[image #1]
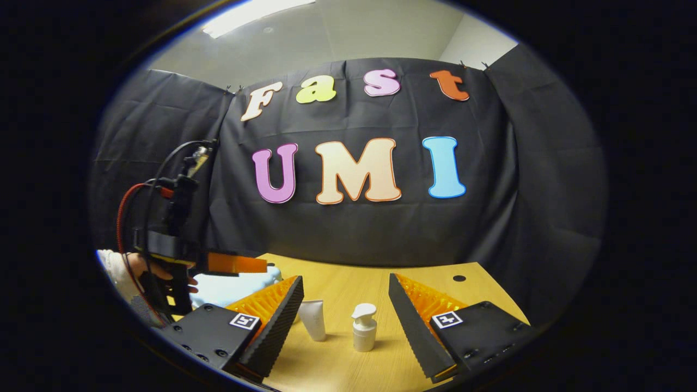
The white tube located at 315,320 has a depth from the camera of 10.6 inches.
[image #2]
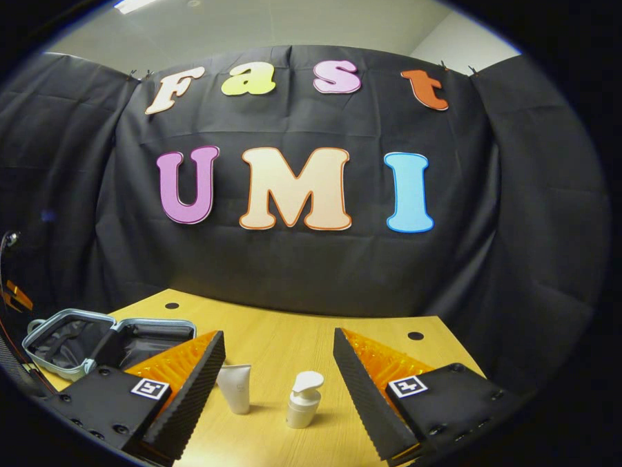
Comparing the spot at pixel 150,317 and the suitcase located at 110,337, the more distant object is the spot at pixel 150,317.
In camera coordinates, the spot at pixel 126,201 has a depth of 27.2 inches.
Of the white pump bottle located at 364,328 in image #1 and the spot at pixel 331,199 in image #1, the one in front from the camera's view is the white pump bottle located at 364,328 in image #1.
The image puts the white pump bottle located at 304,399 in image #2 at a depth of 8.5 inches.
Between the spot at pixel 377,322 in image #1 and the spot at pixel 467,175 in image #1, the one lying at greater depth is the spot at pixel 467,175 in image #1.
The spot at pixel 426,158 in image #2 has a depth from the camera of 27.0 inches.
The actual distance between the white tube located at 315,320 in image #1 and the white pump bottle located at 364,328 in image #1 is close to 4.1 inches.
